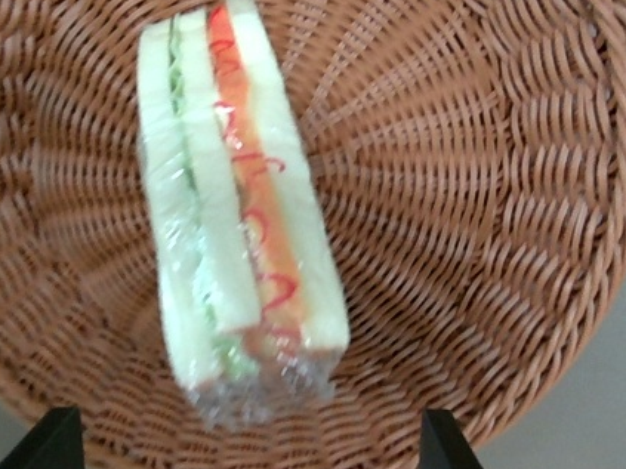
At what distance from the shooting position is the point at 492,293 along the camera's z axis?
0.855ft

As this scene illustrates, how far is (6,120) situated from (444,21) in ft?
0.64

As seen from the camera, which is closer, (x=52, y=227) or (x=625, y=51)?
(x=625, y=51)

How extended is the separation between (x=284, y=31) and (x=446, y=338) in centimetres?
15.5

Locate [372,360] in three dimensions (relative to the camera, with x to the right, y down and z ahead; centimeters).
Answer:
(2.9, 6.1, 28.0)

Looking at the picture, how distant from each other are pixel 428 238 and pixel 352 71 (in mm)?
82

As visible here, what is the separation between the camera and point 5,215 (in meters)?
0.26

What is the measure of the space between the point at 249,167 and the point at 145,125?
0.04 meters

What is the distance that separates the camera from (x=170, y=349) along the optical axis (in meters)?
0.15

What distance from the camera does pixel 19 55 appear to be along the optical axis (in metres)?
0.24

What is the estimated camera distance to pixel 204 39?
21.5 centimetres

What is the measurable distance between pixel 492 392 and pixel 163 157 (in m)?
0.17

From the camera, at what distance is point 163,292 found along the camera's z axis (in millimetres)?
161

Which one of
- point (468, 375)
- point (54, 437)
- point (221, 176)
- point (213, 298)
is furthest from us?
point (468, 375)

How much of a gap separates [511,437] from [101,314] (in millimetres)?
220

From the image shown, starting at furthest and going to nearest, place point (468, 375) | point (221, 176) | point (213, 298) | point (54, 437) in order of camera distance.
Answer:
1. point (468, 375)
2. point (221, 176)
3. point (213, 298)
4. point (54, 437)

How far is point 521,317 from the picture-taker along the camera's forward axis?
24.7 centimetres

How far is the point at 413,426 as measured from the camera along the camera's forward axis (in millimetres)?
257

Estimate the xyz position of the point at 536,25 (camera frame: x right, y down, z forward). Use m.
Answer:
(0.085, -0.079, 0.219)

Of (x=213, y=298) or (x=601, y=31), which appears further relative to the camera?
(x=601, y=31)

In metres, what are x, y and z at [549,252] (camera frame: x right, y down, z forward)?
(0.098, 0.007, 0.241)

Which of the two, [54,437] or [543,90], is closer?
[54,437]

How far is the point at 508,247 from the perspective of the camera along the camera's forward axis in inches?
10.17
